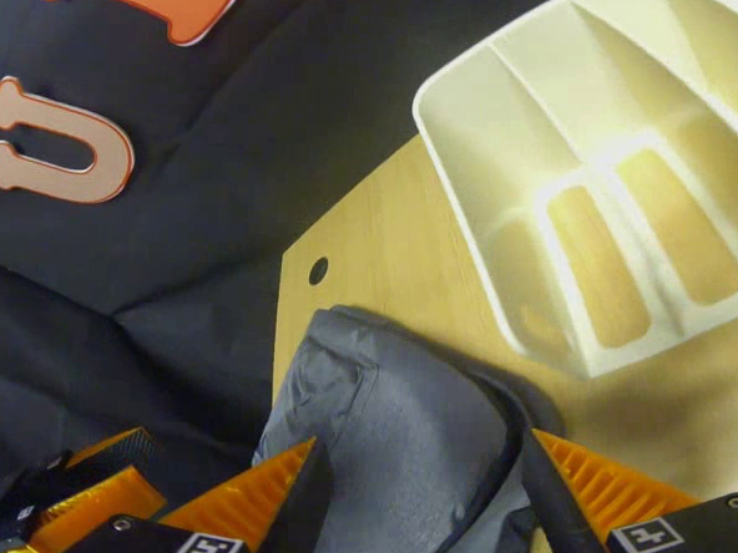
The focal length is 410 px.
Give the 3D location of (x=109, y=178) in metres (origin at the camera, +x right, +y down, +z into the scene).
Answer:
(-0.466, -0.195, 0.581)

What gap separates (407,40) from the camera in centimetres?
44.6

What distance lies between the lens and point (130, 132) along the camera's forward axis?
1.668ft

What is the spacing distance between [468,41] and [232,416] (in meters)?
1.083

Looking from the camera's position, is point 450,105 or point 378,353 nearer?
point 450,105

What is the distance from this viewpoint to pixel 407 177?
0.606 meters

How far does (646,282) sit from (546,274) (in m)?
0.086

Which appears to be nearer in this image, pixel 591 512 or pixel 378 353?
pixel 591 512

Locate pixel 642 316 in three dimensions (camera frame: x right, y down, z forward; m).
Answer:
(0.204, 0.034, 0.248)

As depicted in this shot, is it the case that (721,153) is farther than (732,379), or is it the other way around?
(721,153)

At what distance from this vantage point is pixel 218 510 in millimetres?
90

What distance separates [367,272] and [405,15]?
0.413 meters

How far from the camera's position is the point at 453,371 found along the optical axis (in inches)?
12.87

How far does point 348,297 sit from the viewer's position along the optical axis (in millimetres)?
596

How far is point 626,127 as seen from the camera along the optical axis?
0.297 metres

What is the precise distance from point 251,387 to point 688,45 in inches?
42.66

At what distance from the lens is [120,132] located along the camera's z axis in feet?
1.644

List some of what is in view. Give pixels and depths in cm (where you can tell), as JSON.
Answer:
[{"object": "bunched bag", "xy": [395, 472]}, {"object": "bookshelf", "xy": [682, 148], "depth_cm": 26.4}]
